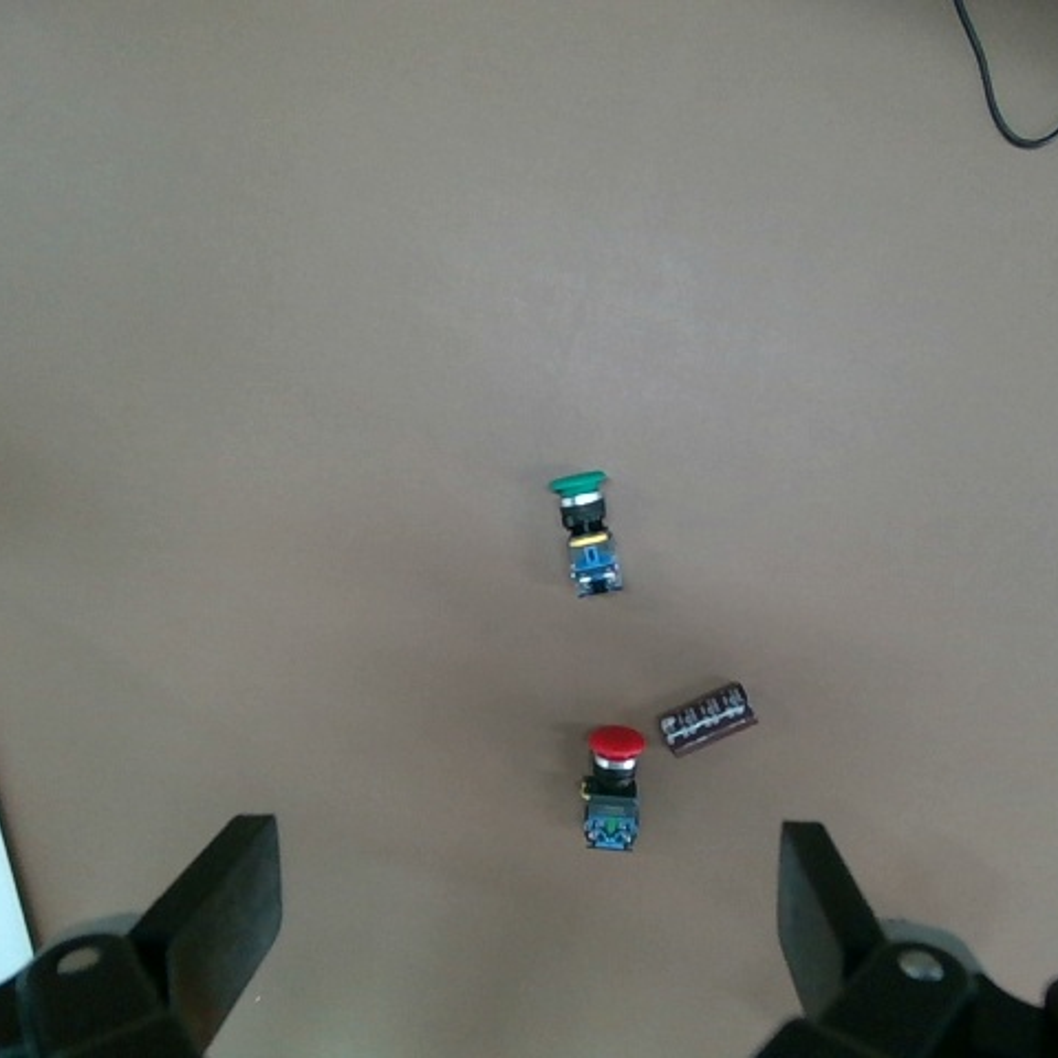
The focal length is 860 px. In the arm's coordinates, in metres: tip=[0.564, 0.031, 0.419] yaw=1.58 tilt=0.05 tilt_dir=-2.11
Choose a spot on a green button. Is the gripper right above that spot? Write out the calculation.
Green button: pixel (585, 532)
Spot straight below the gripper: (597, 571)
Offset right in the image ≈ -0.008 m
Offset up in the image ≈ 0.025 m
Image right, in the arm's axes = (cos(yaw), sin(yaw)) = (cos(1.58), sin(1.58)) = (-0.009, 1.000)
Image up, in the arm's axes = (-sin(yaw), cos(yaw)) = (-1.000, -0.009)
Move = offset right × image right + offset up × image up = -0.008 × (-0.009, 1.000) + 0.025 × (-1.000, -0.009) = (-0.025, -0.008) m
Goal = tip + move = (0.564, 0.031) + (-0.025, -0.008) = (0.539, 0.023) m
Distance to move = √((-0.025)² + (-0.008)²) = 0.026 m
Lined up (within 0.02 m)? 0.026 ≥ 0.02, so no
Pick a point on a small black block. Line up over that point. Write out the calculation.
Small black block: pixel (710, 715)
Spot straight below the gripper: (597, 571)
Offset right in the image ≈ 0.074 m
Offset up in the image ≈ -0.098 m
Image right, in the arm's axes = (cos(yaw), sin(yaw)) = (cos(1.58), sin(1.58)) = (-0.009, 1.000)
Image up, in the arm's axes = (-sin(yaw), cos(yaw)) = (-1.000, -0.009)
Move = offset right × image right + offset up × image up = 0.074 × (-0.009, 1.000) + (-0.098) × (-1.000, -0.009) = (0.097, 0.075) m
Goal = tip + move = (0.564, 0.031) + (0.097, 0.075) = (0.661, 0.106) m
Distance to move = √(0.097² + 0.075²) = 0.123 m
Lined up to begin with (within 0.02 m)? 0.123 ≥ 0.02, so no
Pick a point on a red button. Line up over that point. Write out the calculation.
Red button: pixel (611, 781)
Spot straight below the gripper: (597, 571)
Offset right in the image ≈ 0.008 m
Offset up in the image ≈ -0.142 m
Image right, in the arm's axes = (cos(yaw), sin(yaw)) = (cos(1.58), sin(1.58)) = (-0.009, 1.000)
Image up, in the arm's axes = (-sin(yaw), cos(yaw)) = (-1.000, -0.009)
Move = offset right × image right + offset up × image up = 0.008 × (-0.009, 1.000) + (-0.142) × (-1.000, -0.009) = (0.142, 0.009) m
Goal = tip + move = (0.564, 0.031) + (0.142, 0.009) = (0.706, 0.040) m
Distance to move = √(0.142² + 0.009²) = 0.142 m
Lined up to begin with (within 0.02 m)? 0.142 ≥ 0.02, so no
